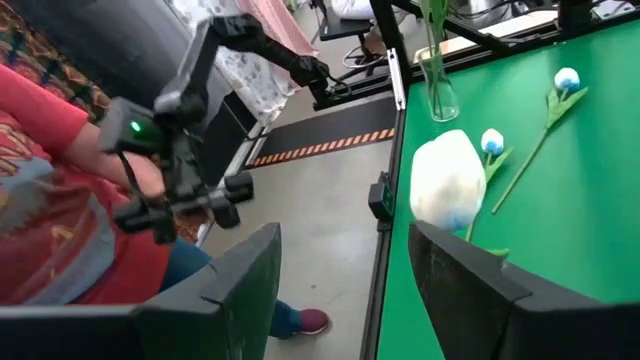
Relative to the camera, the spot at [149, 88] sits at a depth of 235 cm.
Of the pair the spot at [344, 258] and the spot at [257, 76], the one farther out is the spot at [257, 76].
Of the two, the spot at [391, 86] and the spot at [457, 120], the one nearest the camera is the spot at [457, 120].
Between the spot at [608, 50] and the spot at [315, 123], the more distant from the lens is the spot at [315, 123].
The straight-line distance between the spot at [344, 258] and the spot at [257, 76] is 235 cm.
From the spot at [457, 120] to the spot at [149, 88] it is 233 cm.
